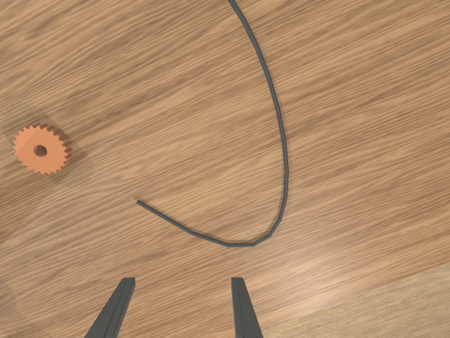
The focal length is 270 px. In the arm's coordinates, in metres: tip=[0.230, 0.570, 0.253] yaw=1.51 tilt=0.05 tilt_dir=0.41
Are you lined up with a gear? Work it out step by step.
Gear: at (35, 152)
Where the gripper would land: (198, 139)
Error right in the image ≈ -0.162 m
Error up in the image ≈ -0.013 m
Image right, in the arm's axes = (cos(yaw), sin(yaw)) = (cos(1.51), sin(1.51)) = (0.061, 0.998)
Image up, in the arm's axes = (-sin(yaw), cos(yaw)) = (-0.998, 0.061)
Move = error right · image right + error up · image up = -0.162 · (0.061, 0.998) + (-0.013) · (-0.998, 0.061) = (0.003, -0.162) m
New position = tip + move = (0.230, 0.570) + (0.003, -0.162) = (0.233, 0.408) m
Distance to move = √(0.003² + (-0.162)²) = 0.162 m
Lined up (within 0.02 m)? 0.162 ≥ 0.02, so no
